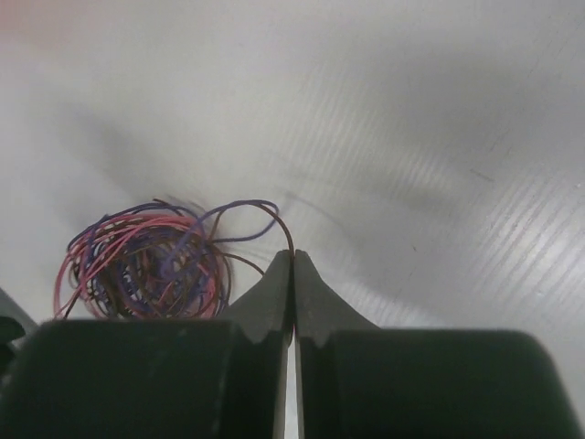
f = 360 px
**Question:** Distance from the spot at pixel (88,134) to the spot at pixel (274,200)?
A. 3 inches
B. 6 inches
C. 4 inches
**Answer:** B

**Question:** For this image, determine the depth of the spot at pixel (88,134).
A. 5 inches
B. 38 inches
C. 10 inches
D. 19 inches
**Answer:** C

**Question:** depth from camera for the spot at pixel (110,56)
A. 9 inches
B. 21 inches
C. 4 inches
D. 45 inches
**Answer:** A

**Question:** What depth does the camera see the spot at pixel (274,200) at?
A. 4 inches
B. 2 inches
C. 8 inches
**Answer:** C

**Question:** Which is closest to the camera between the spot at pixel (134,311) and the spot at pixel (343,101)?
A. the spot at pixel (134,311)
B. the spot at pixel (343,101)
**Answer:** B

